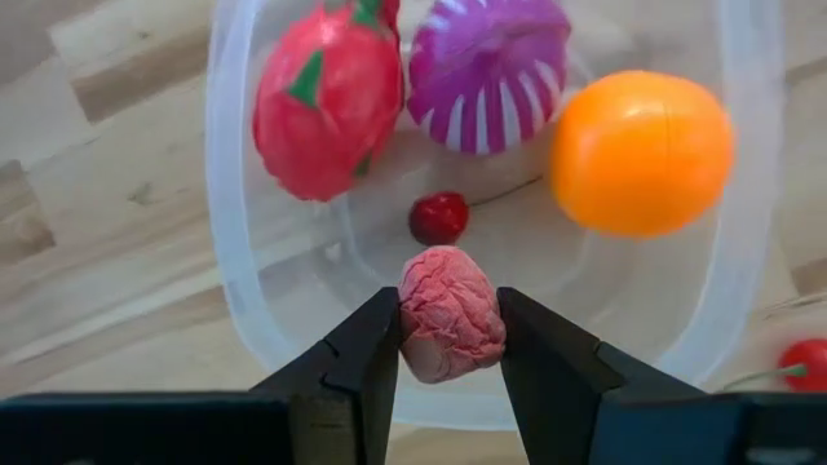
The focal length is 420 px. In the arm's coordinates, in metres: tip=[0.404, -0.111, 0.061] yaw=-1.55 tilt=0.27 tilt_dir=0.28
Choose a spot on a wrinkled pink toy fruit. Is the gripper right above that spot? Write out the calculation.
Wrinkled pink toy fruit: at (452, 322)
Going straight down, the gripper lands at: (455, 309)
Offset right in the image: about -0.001 m
Offset up in the image: about 0.002 m
Image right, in the arm's axes = (cos(yaw), sin(yaw)) = (cos(-1.55), sin(-1.55)) = (0.021, -1.000)
Image up, in the arm's axes = (-sin(yaw), cos(yaw)) = (1.000, 0.021)
Move = offset right * image right + offset up * image up = -0.001 * (0.021, -1.000) + 0.002 * (1.000, 0.021) = (0.002, 0.001) m
Goal = tip + move = (0.404, -0.111) + (0.002, 0.001) = (0.406, -0.110) m
Length of the move = sqrt(0.002^2 + 0.001^2) = 0.002 m
Lined up (within 0.02 m)? 0.002 < 0.02, so yes
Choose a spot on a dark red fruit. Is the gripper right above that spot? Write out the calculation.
Dark red fruit: at (437, 217)
Going straight down, the gripper lands at: (455, 309)
Offset right in the image: about -0.007 m
Offset up in the image: about 0.022 m
Image right, in the arm's axes = (cos(yaw), sin(yaw)) = (cos(-1.55), sin(-1.55)) = (0.021, -1.000)
Image up, in the arm's axes = (-sin(yaw), cos(yaw)) = (1.000, 0.021)
Move = offset right * image right + offset up * image up = -0.007 * (0.021, -1.000) + 0.022 * (1.000, 0.021) = (0.022, 0.007) m
Goal = tip + move = (0.404, -0.111) + (0.022, 0.007) = (0.426, -0.104) m
Length of the move = sqrt(0.022^2 + 0.007^2) = 0.023 m
Lined up (within 0.02 m)? 0.023 >= 0.02, so no
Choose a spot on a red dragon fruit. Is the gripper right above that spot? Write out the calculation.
Red dragon fruit: at (328, 98)
Going straight down, the gripper lands at: (455, 309)
Offset right in the image: about -0.037 m
Offset up in the image: about 0.058 m
Image right, in the arm's axes = (cos(yaw), sin(yaw)) = (cos(-1.55), sin(-1.55)) = (0.021, -1.000)
Image up, in the arm's axes = (-sin(yaw), cos(yaw)) = (1.000, 0.021)
Move = offset right * image right + offset up * image up = -0.037 * (0.021, -1.000) + 0.058 * (1.000, 0.021) = (0.057, 0.038) m
Goal = tip + move = (0.404, -0.111) + (0.057, 0.038) = (0.461, -0.073) m
Length of the move = sqrt(0.057^2 + 0.038^2) = 0.069 m
Lined up (within 0.02 m)? 0.069 >= 0.02, so no
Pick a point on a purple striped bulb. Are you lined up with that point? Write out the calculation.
Purple striped bulb: at (489, 43)
Going straight down, the gripper lands at: (455, 309)
Offset right in the image: about 0.008 m
Offset up in the image: about 0.072 m
Image right, in the arm's axes = (cos(yaw), sin(yaw)) = (cos(-1.55), sin(-1.55)) = (0.021, -1.000)
Image up, in the arm's axes = (-sin(yaw), cos(yaw)) = (1.000, 0.021)
Move = offset right * image right + offset up * image up = 0.008 * (0.021, -1.000) + 0.072 * (1.000, 0.021) = (0.072, -0.006) m
Goal = tip + move = (0.404, -0.111) + (0.072, -0.006) = (0.476, -0.117) m
Length of the move = sqrt(0.072^2 + (-0.006)^2) = 0.072 m
Lined up (within 0.02 m)? 0.072 >= 0.02, so no
